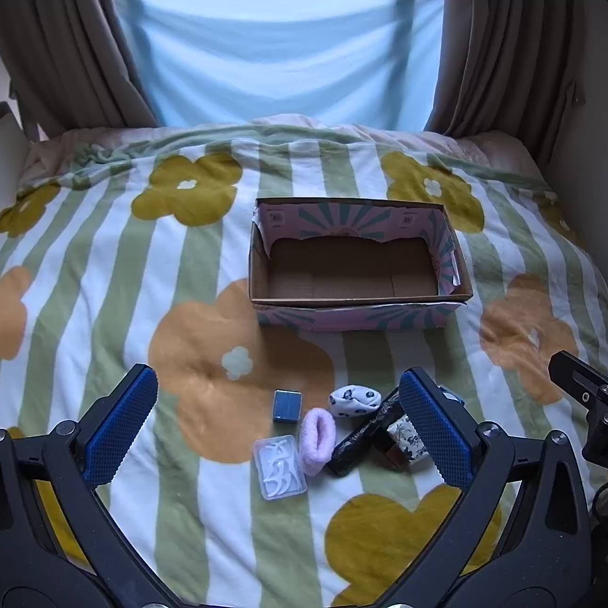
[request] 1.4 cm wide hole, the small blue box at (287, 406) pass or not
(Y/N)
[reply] N
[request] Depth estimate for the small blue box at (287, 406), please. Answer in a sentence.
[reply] From where the picture was taken, the small blue box at (287, 406) is about 34.0 cm away.
